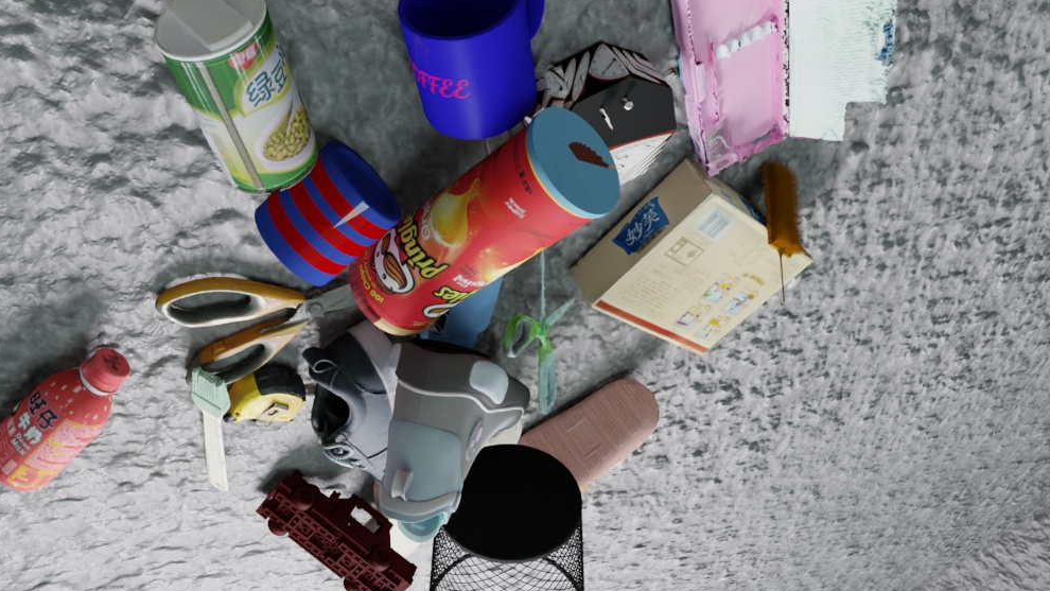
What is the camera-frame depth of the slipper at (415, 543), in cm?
106.5
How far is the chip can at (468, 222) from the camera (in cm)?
71.4
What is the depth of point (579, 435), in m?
1.074
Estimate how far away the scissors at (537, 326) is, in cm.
88.5
